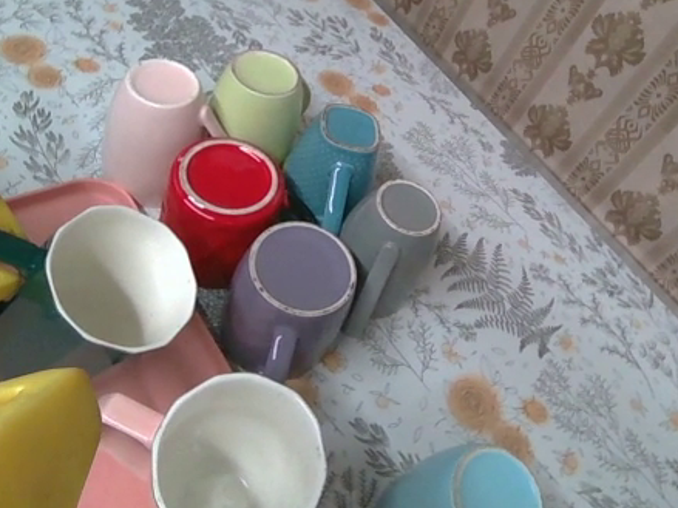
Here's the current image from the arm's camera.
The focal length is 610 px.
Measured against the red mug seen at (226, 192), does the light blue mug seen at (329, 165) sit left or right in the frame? right
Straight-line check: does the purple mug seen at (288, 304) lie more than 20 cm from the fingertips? yes
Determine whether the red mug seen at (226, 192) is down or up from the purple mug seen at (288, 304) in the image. up
